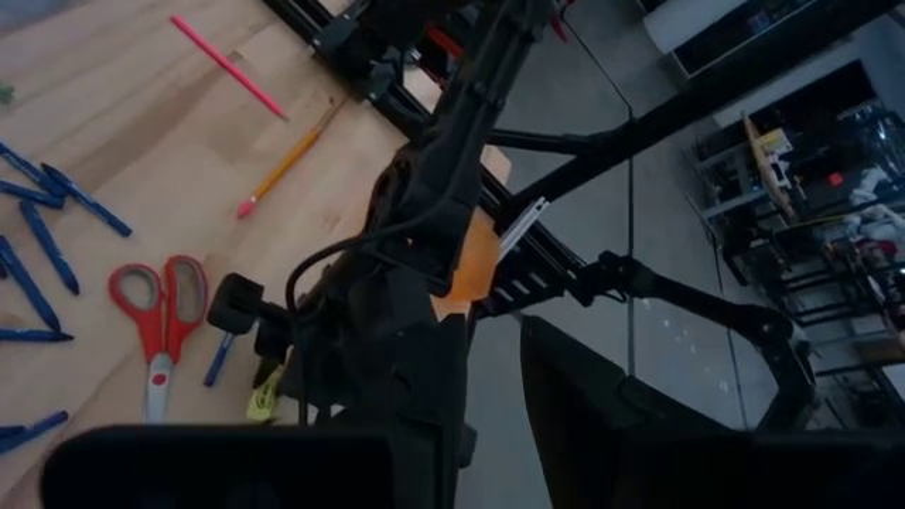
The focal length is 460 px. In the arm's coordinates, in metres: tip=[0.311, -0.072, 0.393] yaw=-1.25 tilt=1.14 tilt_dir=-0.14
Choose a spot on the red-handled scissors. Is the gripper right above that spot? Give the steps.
Red-handled scissors: pixel (139, 294)
Where the gripper would land: (105, 497)
Gap right in the picture: about -0.036 m (measured parallel to the ground, though from here the point appears right of the landing spot)
Gap up in the picture: about 0.162 m
Picture right, in the arm's axes = (cos(yaw), sin(yaw)) = (cos(-1.25), sin(-1.25)) = (0.315, -0.949)
Picture up, in the arm's axes = (-sin(yaw), cos(yaw)) = (0.949, 0.315)
Move = gap right * picture right + gap up * picture up = -0.036 * (0.315, -0.949) + 0.162 * (0.949, 0.315) = (0.142, 0.085) m
Goal = tip + move = (0.311, -0.072) + (0.142, 0.085) = (0.453, 0.013) m
Length of the move = sqrt(0.142^2 + 0.085^2) = 0.165 m
Lined up (within 0.02 m)? 0.165 >= 0.02, so no
